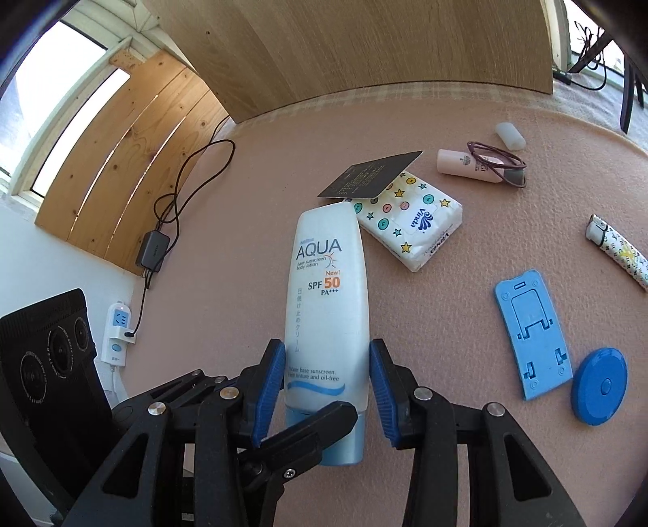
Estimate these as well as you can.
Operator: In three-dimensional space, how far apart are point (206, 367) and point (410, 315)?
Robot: Just about 213 mm.
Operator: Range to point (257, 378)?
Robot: Looks like 91 mm.
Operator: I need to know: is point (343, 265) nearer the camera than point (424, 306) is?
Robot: Yes
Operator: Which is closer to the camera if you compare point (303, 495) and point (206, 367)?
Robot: It's point (303, 495).
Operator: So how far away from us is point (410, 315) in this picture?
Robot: About 160 mm.
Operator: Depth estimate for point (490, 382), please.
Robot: I'd estimate 120 mm.
